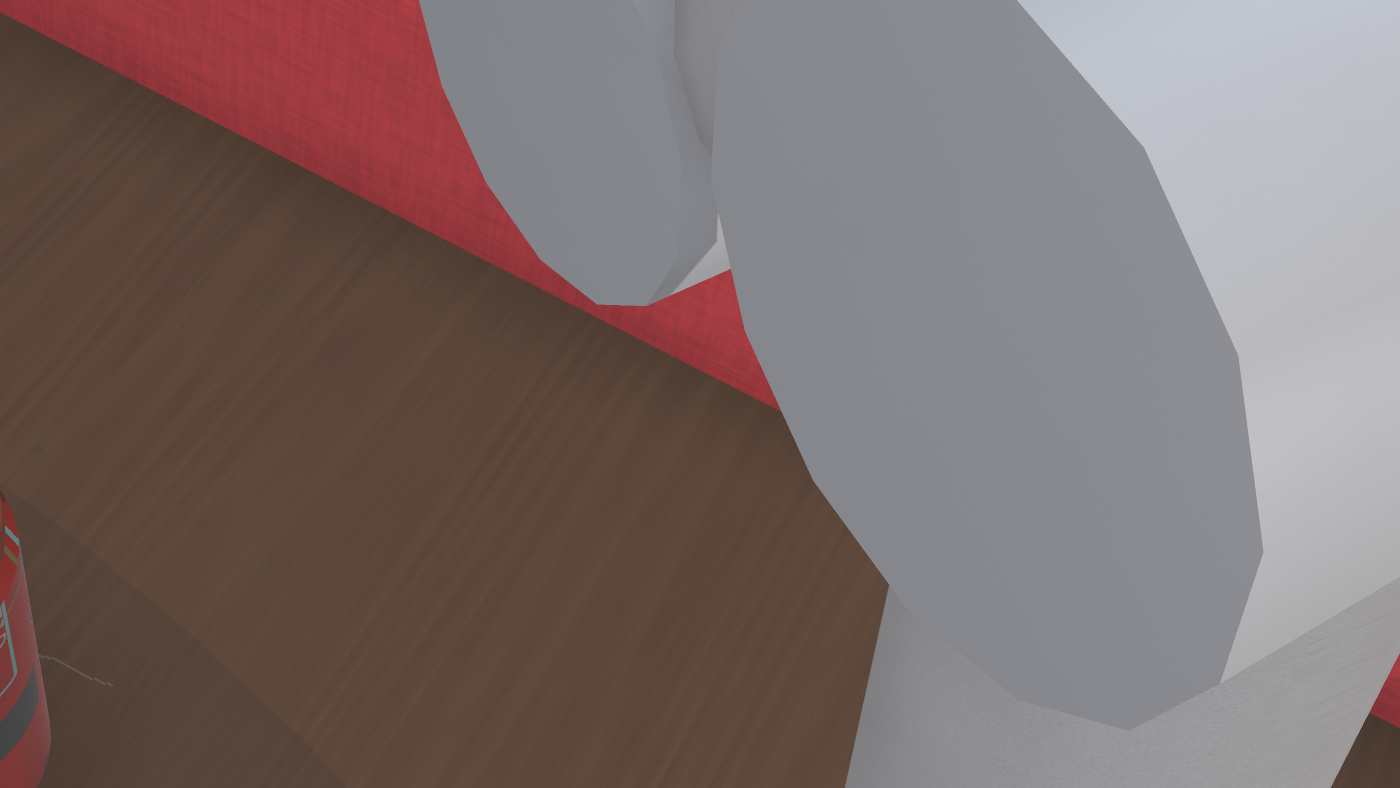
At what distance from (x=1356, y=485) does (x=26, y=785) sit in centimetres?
56.6

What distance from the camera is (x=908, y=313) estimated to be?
0.277m

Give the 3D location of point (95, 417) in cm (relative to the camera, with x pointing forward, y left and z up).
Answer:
(81.6, 21.1, -0.8)

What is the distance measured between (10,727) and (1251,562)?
0.521m

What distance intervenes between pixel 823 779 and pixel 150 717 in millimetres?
223

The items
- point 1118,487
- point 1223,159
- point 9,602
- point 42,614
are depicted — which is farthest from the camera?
point 42,614

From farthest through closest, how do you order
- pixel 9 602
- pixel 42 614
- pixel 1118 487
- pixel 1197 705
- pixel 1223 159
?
pixel 42 614, pixel 9 602, pixel 1197 705, pixel 1118 487, pixel 1223 159

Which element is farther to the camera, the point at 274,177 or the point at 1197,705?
the point at 274,177

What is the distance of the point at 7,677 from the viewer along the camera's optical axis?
662 millimetres

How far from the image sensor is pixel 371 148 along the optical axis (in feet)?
2.824

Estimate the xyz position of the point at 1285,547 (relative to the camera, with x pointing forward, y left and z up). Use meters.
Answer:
(0.239, -0.060, -0.016)

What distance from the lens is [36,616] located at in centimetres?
77.1

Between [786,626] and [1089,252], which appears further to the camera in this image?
[786,626]

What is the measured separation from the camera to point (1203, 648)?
0.252 meters

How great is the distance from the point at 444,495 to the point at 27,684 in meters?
0.181

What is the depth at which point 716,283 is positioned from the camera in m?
0.824

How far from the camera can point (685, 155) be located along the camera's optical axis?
16.20 inches

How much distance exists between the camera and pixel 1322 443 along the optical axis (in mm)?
237

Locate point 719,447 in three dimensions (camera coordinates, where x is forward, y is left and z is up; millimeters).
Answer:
(850, -7, -20)

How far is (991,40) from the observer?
0.792ft

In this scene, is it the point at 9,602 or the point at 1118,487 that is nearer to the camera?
the point at 1118,487

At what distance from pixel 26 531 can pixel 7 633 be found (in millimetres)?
147
